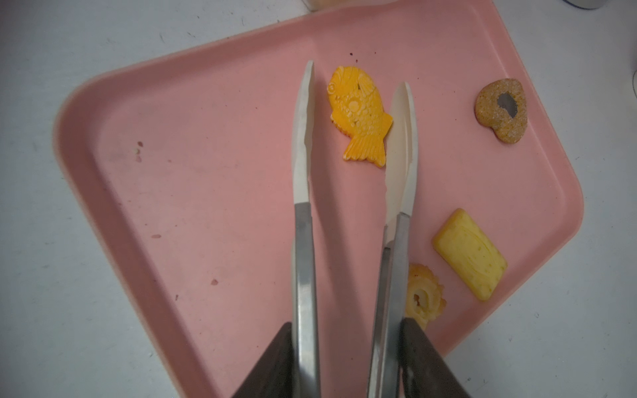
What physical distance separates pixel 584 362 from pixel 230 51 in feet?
1.161

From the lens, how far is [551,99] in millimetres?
231

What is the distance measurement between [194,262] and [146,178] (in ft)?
0.167

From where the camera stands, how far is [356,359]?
13.4 cm

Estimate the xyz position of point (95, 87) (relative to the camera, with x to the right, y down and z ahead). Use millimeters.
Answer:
(-123, -58, 116)

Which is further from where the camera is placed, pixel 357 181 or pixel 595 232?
pixel 595 232

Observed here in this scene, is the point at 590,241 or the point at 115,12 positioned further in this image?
the point at 590,241

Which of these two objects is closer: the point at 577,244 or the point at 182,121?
the point at 182,121

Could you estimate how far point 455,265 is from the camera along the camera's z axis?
0.504 ft

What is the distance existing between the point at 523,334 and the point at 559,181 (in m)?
0.134

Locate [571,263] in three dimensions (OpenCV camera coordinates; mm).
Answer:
(218, 48, 202)

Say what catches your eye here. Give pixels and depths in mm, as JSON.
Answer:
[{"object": "fish cookie", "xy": [358, 113], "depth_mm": 146}, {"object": "pink tray", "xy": [207, 172], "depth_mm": 132}]

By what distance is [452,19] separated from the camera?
0.202 meters

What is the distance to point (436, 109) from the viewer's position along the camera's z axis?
18.3 centimetres

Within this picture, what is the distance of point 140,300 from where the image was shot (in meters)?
0.108

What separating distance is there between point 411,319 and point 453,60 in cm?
21.1

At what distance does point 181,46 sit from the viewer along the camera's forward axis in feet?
0.458

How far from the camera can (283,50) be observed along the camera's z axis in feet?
0.505
